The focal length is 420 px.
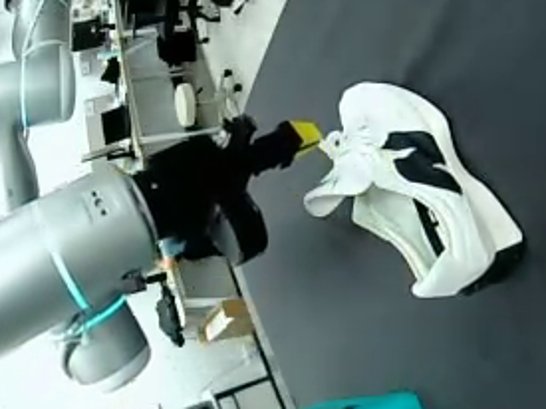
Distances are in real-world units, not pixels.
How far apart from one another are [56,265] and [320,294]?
58.7cm

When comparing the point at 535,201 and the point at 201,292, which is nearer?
the point at 535,201

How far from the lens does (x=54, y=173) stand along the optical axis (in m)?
3.569

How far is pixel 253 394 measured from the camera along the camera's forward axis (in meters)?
3.236

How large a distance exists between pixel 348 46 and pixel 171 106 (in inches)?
147.77

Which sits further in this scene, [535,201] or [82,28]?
[82,28]

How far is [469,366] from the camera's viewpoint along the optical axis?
1.476ft

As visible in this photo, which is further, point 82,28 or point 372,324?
point 82,28

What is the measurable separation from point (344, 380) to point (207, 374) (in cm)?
274.1

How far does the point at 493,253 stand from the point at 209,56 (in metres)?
3.585

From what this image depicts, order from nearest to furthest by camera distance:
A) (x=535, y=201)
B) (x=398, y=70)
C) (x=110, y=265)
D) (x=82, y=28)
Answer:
(x=110, y=265)
(x=535, y=201)
(x=398, y=70)
(x=82, y=28)

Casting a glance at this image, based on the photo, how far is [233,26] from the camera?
9.758ft

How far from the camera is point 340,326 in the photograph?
2.428 feet

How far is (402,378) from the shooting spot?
58.7 centimetres

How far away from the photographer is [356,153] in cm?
42.3

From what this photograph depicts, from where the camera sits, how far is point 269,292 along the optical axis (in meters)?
1.046

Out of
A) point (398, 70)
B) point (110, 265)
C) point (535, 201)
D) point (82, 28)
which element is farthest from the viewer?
point (82, 28)

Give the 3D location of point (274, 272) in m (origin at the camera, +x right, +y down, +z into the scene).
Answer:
(0.004, 0.162, 0.987)

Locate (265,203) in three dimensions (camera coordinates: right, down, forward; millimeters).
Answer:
(-18, -2, 959)

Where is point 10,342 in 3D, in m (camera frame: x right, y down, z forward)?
(-0.209, 0.098, 0.270)

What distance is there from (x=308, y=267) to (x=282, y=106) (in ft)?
1.037

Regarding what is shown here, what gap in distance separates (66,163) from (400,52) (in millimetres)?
3819

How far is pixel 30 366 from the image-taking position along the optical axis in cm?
281.4
